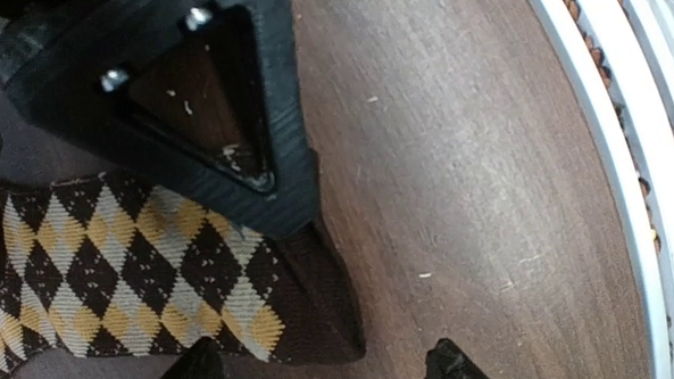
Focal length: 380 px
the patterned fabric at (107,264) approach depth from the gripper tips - 3.9 cm
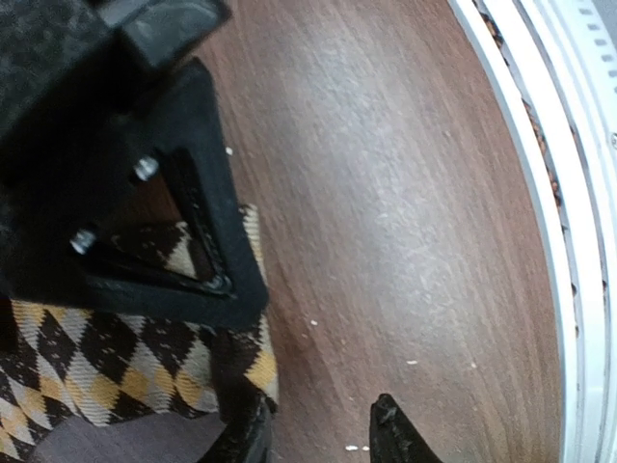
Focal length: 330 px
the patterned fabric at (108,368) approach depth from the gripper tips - 1.1 cm
